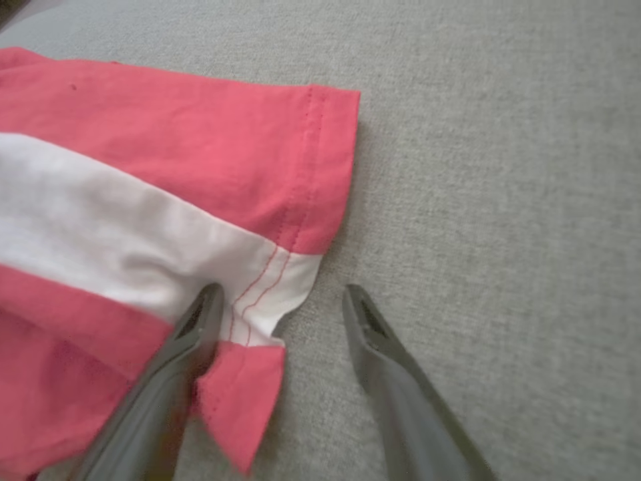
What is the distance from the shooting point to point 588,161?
109 mm

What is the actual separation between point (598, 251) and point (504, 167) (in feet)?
0.114

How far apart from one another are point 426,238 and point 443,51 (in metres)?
0.085

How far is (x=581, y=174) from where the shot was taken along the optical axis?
10.8 centimetres

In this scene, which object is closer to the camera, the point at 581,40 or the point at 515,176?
the point at 515,176

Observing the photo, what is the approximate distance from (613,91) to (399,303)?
105 millimetres

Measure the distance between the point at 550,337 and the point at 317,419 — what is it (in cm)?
6.3

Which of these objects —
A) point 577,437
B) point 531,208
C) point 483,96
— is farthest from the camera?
point 483,96

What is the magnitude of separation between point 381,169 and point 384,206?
0.015m

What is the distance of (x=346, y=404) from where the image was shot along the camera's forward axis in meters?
0.086

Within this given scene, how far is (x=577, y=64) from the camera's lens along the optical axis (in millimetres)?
130

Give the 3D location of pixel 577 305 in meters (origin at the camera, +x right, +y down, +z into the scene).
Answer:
(0.066, 0.017, 0.090)

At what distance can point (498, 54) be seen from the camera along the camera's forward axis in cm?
13.7

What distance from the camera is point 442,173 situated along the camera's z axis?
113mm

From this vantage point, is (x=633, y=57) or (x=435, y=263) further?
(x=633, y=57)

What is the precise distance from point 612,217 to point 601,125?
3.4 centimetres

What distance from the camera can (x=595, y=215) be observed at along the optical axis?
0.331 ft

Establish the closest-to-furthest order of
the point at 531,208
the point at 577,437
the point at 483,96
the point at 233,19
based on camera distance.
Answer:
the point at 577,437 → the point at 531,208 → the point at 483,96 → the point at 233,19

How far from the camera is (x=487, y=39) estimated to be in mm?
142

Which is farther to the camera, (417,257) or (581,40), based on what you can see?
(581,40)

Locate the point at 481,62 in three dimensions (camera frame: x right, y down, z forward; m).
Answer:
(0.060, -0.067, 0.136)

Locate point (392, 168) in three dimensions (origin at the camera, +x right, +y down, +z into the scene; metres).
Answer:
(0.024, -0.024, 0.117)

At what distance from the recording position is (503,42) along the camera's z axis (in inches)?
5.52
